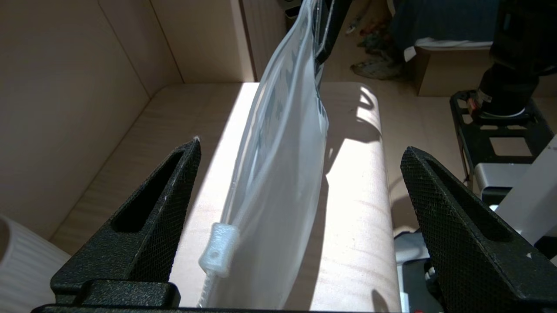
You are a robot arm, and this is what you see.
Prompt: How far is the point at <449, 151> from me, looking through this camera in mm? A rough figure will do. Don't use digits.
Response: One thousand one hundred seventy-five millimetres.

Prompt: Checking: how far is the point at <105, 61> from my camera right now in mm? A rough figure will do. Don't use digits.
Response: Three hundred seventy-one millimetres.

Prompt: Find the real distance, not the image one, between the point at <424, 98> and the point at <202, 198>. Answer in mm. A rough figure will do. Don't use digits.
Response: One thousand three hundred ninety-seven millimetres.

Prompt: I'd like the distance from the camera to the point at <202, 198>. Answer in mm. A rough figure will do. Don't use digits.
Response: Three hundred twenty-seven millimetres.

Prompt: Find out if the point at <424, 98> is farther than 590 millimetres from the camera
Response: Yes.

